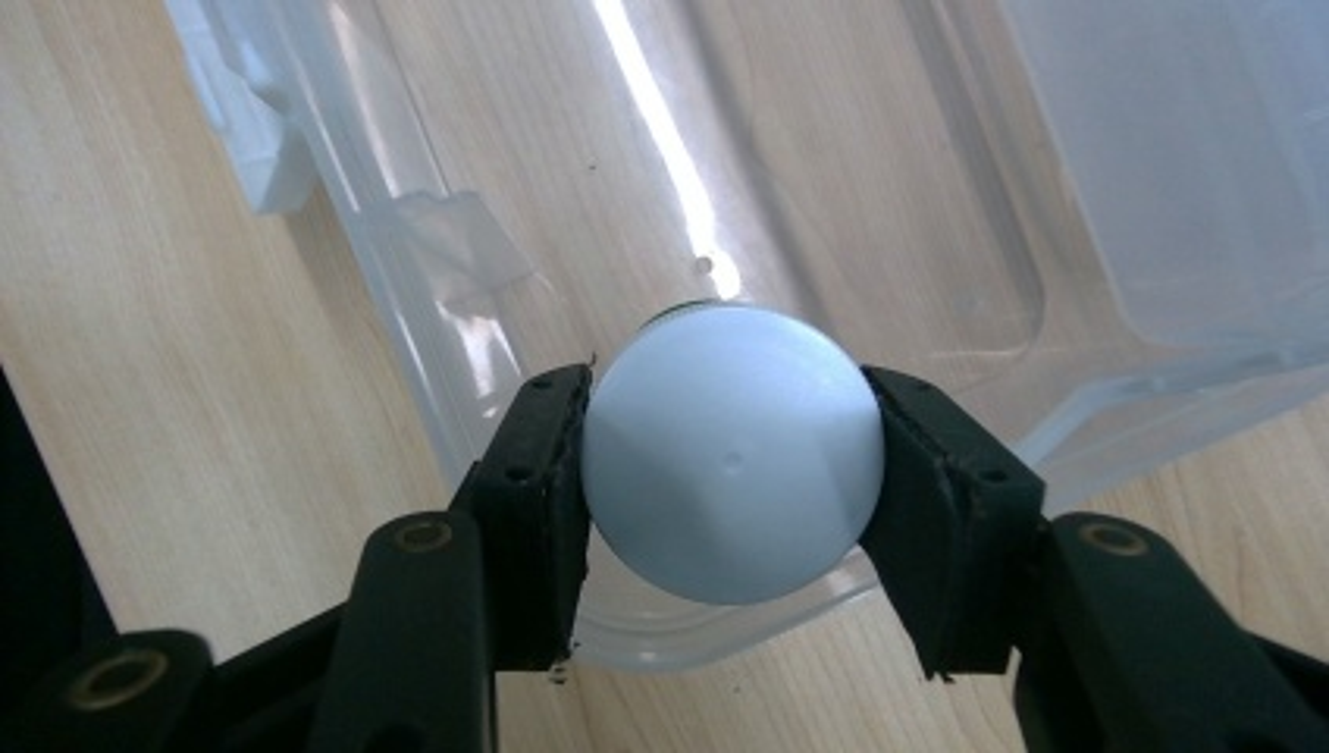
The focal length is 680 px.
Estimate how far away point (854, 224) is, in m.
0.229
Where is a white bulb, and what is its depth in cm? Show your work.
Pixel: (728, 453)
Endpoints: (733, 302), (733, 603)
Apparent span = 603 - 302 = 301 px
Real span ≈ 3.9 cm
Distance = focal length × real span / apparent span = 680 × 3.9 / 301 = 8.8 cm
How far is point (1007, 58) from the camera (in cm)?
23.2
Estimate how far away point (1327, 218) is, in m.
0.238
